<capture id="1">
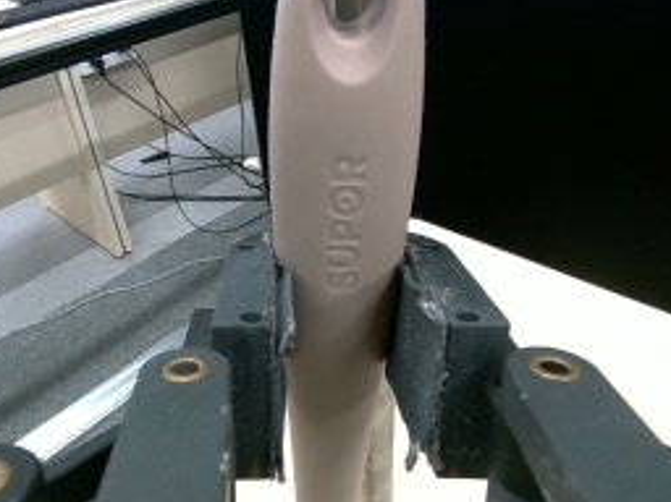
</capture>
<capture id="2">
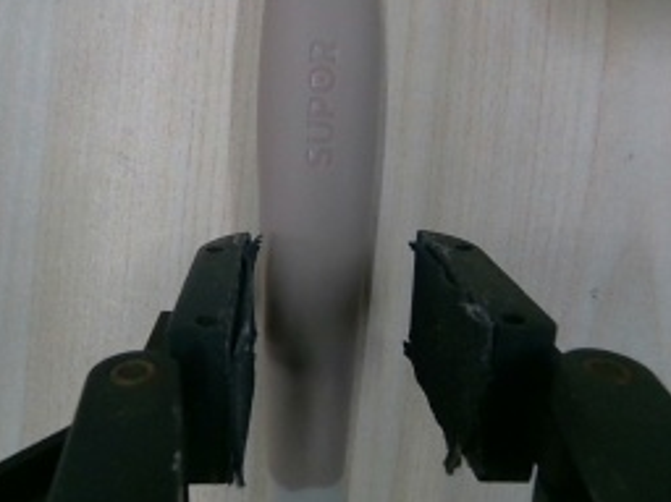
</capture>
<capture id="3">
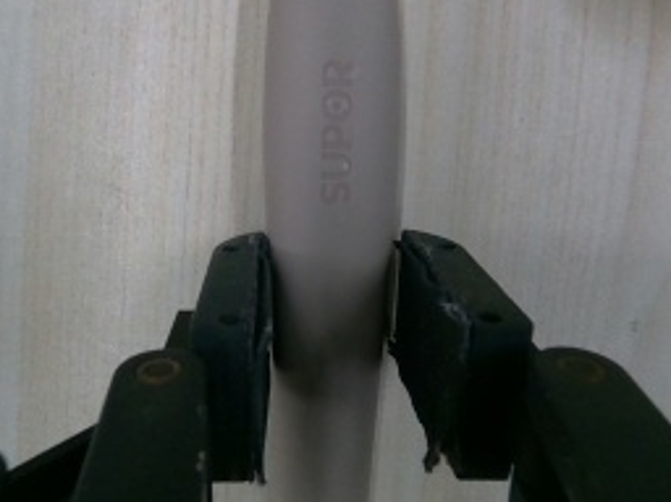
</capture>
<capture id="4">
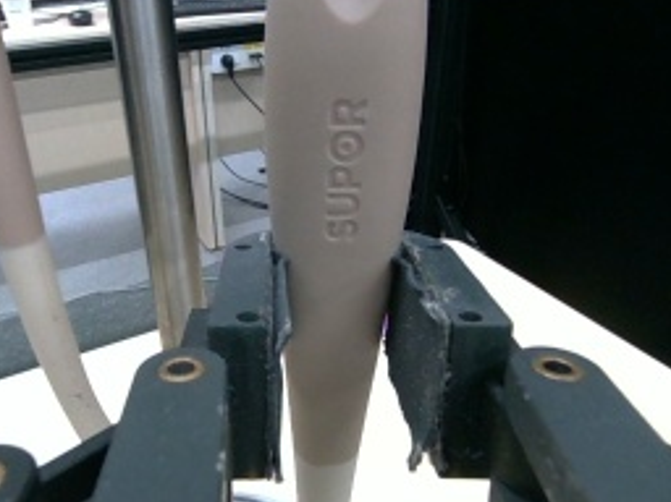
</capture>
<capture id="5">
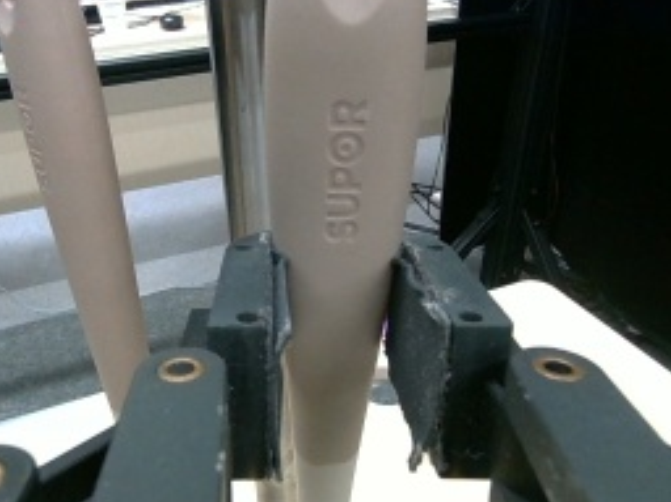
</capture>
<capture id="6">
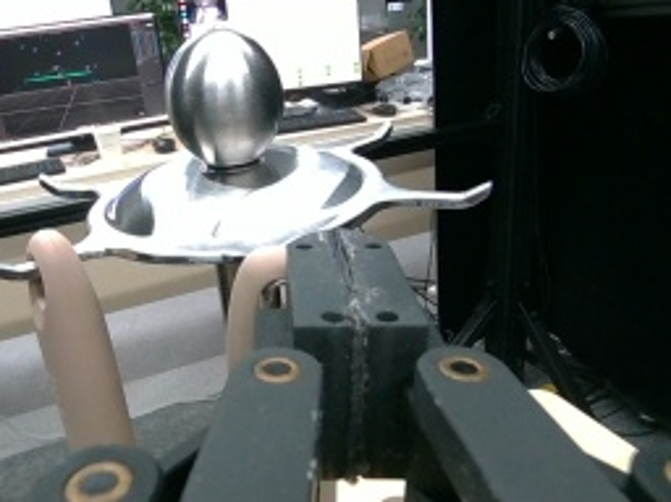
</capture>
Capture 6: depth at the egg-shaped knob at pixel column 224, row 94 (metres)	0.14
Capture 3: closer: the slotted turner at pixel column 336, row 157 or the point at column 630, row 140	slotted turner at pixel column 336, row 157
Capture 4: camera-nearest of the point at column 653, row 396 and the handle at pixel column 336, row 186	handle at pixel column 336, row 186
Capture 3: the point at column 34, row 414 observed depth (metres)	0.11
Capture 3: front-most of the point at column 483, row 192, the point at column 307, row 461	point at column 307, row 461
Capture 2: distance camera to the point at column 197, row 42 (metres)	0.12
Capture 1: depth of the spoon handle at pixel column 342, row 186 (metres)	0.09
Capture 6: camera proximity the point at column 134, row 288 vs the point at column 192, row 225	point at column 192, row 225
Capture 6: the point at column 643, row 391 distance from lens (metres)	1.38
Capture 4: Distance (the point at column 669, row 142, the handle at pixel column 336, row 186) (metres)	1.24
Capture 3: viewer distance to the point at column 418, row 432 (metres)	0.11
